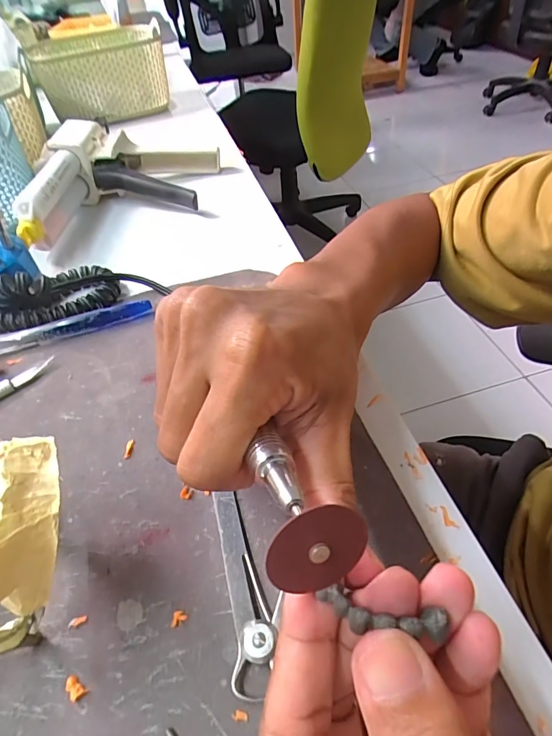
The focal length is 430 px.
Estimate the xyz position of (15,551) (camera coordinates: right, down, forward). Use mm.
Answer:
(-78, 55, 128)

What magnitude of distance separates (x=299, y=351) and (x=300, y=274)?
0.092 meters

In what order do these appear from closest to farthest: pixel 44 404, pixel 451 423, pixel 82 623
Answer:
pixel 82 623 → pixel 44 404 → pixel 451 423

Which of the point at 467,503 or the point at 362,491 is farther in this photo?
the point at 467,503

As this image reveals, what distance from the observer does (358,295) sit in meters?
0.220

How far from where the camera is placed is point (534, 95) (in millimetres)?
2135

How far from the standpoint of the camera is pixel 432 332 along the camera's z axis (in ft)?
3.571

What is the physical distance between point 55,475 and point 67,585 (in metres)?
0.074

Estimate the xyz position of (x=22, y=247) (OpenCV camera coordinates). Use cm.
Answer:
(-18.2, -8.7, 30.9)

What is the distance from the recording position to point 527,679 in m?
0.149

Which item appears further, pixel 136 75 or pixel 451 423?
pixel 451 423

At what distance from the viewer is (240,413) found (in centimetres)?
13.4

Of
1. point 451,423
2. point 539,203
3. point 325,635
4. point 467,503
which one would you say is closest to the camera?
point 325,635

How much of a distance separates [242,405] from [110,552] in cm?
10.7

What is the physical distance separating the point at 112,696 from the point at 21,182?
0.394 m

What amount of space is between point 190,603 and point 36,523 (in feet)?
0.239

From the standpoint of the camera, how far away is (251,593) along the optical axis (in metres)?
0.170

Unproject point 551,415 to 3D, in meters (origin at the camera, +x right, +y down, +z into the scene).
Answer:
(0.747, 0.128, 1.163)

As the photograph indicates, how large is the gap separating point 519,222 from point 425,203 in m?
0.078

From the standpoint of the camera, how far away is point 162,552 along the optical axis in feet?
0.610

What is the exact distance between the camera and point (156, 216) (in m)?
0.406

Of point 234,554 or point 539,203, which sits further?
point 539,203

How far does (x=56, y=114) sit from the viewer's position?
560mm
